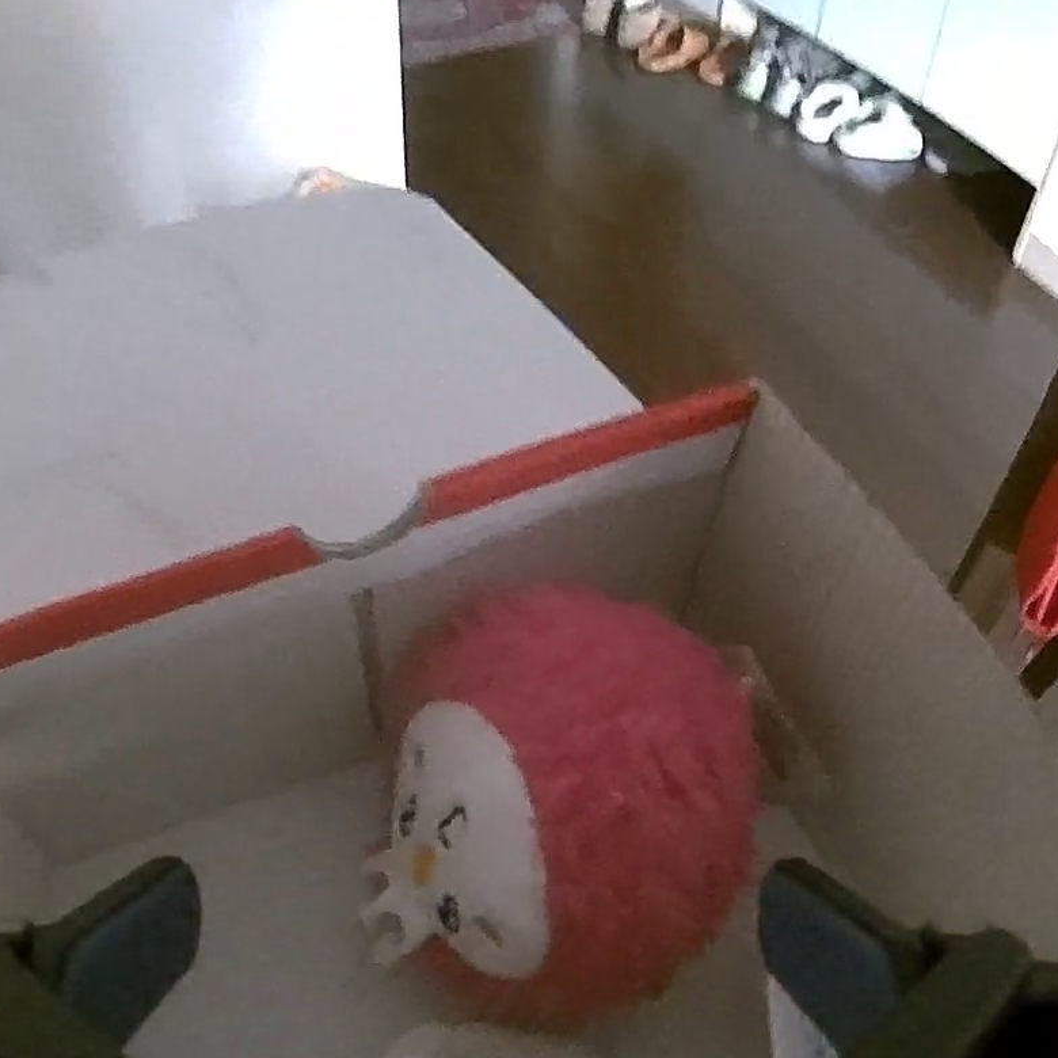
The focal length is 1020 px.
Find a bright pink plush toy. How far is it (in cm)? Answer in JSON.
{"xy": [573, 817], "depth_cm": 18.9}
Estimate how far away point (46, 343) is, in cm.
36.8
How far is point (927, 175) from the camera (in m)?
1.817
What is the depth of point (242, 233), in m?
0.410
